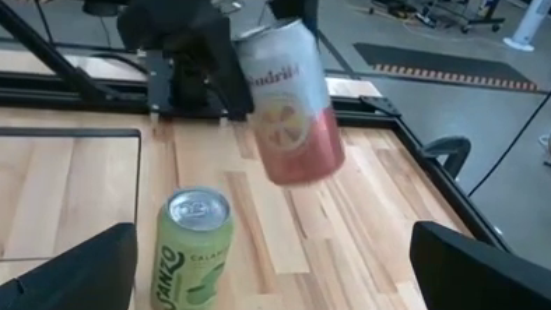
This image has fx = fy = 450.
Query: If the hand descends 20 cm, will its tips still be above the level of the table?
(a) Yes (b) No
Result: (a) Yes
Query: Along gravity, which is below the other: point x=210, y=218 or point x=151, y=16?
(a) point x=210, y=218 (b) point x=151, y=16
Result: (a) point x=210, y=218
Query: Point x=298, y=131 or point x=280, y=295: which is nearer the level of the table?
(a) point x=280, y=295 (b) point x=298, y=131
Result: (a) point x=280, y=295
